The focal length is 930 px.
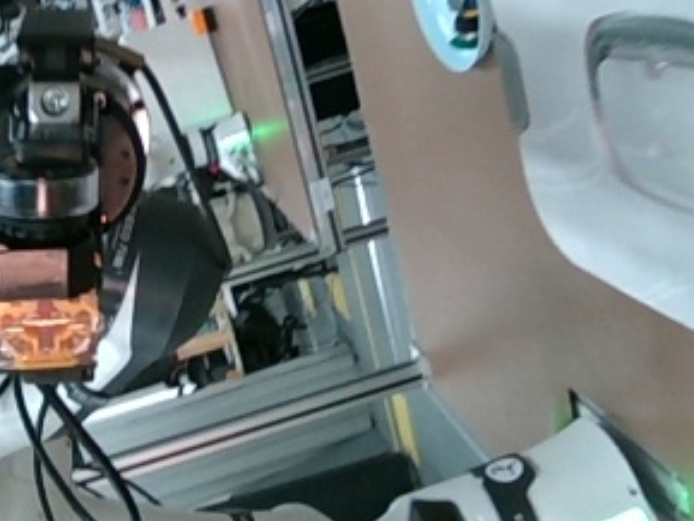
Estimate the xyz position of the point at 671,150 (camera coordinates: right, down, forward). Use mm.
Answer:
(152, -54, 467)

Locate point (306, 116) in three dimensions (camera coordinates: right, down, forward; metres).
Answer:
(-0.100, -0.345, 2.218)

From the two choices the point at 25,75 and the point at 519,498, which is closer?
the point at 25,75

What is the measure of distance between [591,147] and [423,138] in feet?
2.502

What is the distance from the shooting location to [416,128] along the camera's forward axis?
1314 millimetres

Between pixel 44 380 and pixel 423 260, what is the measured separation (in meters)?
1.205

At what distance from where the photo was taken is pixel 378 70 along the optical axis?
4.612 feet

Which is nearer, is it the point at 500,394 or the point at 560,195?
the point at 560,195

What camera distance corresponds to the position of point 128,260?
1.507 ft

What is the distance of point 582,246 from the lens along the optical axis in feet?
1.930

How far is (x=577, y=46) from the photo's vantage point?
51.7cm

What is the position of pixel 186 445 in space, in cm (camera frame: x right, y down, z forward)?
(-28.2, 32.0, 162.1)

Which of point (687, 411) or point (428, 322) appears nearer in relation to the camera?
point (687, 411)

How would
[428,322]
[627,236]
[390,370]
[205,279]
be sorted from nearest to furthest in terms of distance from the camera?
[205,279] < [627,236] < [428,322] < [390,370]

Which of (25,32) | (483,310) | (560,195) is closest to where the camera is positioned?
(25,32)

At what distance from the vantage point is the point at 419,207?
1420 millimetres

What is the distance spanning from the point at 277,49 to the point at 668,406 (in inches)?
57.94

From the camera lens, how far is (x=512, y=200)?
1.071m

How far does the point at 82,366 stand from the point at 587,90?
338mm

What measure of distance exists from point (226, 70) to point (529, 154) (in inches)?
96.43

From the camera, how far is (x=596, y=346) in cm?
99.3

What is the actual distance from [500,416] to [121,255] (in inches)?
38.90

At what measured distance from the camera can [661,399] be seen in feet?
2.946
